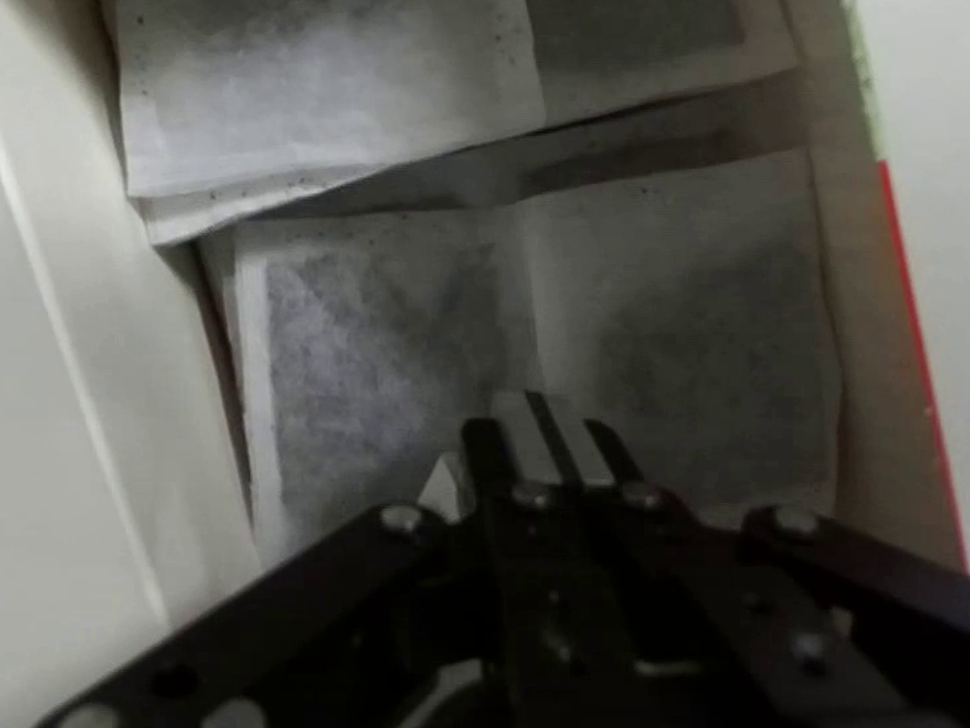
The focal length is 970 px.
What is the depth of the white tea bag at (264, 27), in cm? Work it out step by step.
True span ~ 8.0 cm
Opposite edges: (118, 39), (524, 7)
Apparent span = sqrt((524 - 118)**2 + (39 - 7)**2) = 407 px
Distance from the camera = focal length * true span / apparent span = 970 * 8.0 / 407 = 19.1 cm
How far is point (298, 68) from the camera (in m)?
0.185
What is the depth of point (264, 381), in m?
0.211
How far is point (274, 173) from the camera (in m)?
0.185
